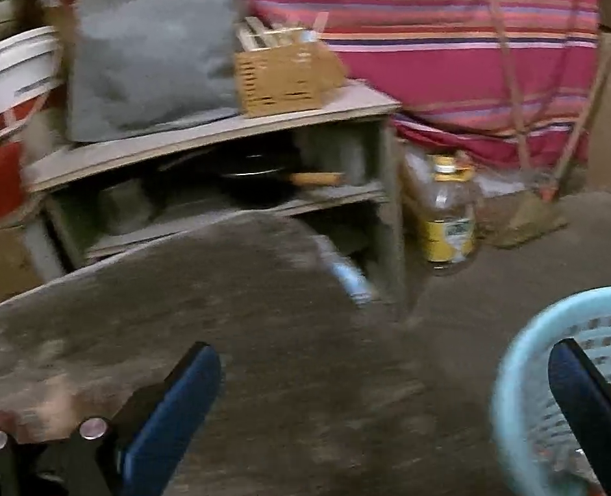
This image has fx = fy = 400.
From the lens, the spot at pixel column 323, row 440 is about 0.224 m away.
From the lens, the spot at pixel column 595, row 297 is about 0.258 m away.
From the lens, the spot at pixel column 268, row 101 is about 0.727 m away.
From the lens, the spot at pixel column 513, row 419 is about 0.193 m away.
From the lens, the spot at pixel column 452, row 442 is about 0.198 m away.
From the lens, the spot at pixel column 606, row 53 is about 1.078 m away.
